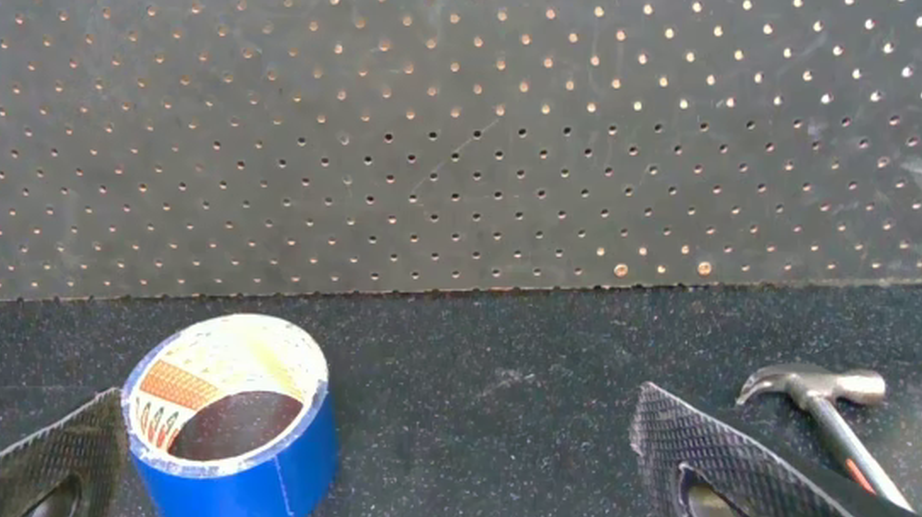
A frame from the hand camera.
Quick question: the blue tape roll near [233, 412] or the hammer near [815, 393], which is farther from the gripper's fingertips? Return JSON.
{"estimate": "hammer"}
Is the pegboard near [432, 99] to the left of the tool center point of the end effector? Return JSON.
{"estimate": false}
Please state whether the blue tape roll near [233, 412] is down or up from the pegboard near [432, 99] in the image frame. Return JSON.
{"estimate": "down"}
